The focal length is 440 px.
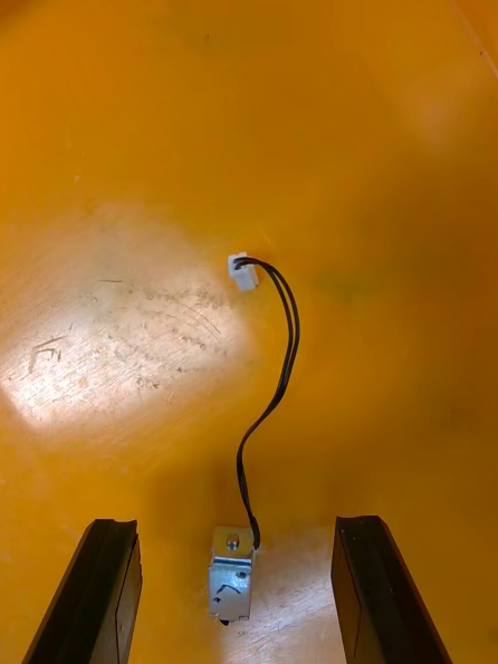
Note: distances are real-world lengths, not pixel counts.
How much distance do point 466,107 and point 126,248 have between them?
88 millimetres

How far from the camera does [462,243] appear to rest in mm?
105

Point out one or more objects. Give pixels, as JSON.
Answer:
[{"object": "loose cable", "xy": [291, 347]}]

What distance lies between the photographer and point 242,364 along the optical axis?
112 mm

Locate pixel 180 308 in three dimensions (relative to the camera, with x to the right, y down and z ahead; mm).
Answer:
(-17, -6, 111)

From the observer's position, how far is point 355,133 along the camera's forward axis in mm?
103

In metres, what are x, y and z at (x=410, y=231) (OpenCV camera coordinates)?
(0.039, -0.024, 0.106)

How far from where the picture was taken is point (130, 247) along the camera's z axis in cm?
11.0

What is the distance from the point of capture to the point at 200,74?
10.4cm

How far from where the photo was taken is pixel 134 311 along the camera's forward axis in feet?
0.37

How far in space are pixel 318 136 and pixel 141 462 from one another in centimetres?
9.4

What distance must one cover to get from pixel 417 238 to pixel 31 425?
110 mm

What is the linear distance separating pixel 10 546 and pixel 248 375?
0.08 m

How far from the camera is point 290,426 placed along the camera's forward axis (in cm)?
11.3

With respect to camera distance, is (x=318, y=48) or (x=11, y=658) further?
(x=11, y=658)

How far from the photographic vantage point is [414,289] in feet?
0.35
